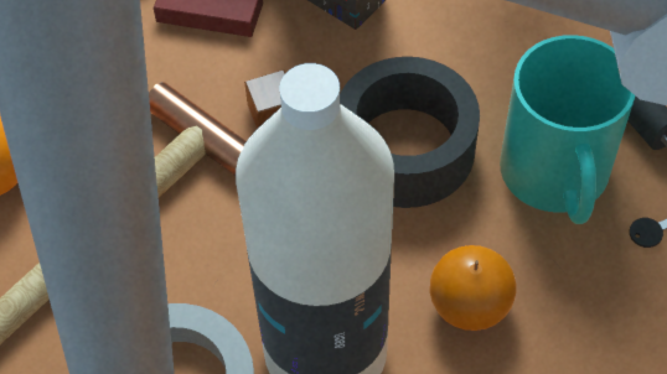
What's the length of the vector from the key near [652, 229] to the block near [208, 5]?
40cm
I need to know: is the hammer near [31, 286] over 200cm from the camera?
Nope
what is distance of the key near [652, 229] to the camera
93cm
